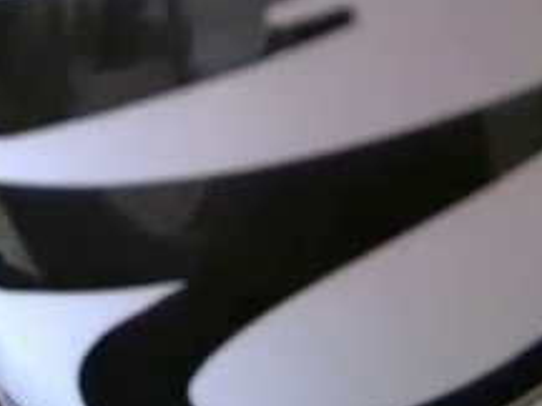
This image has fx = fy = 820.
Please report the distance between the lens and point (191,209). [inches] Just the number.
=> 2.0
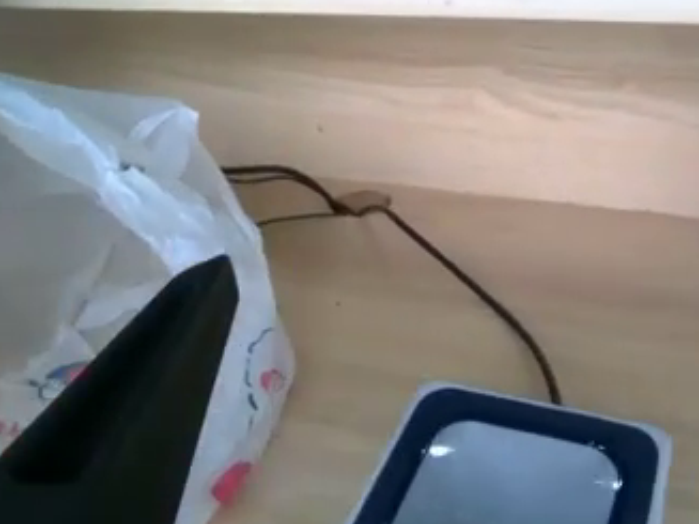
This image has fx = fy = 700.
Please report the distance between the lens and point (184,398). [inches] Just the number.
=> 3.9
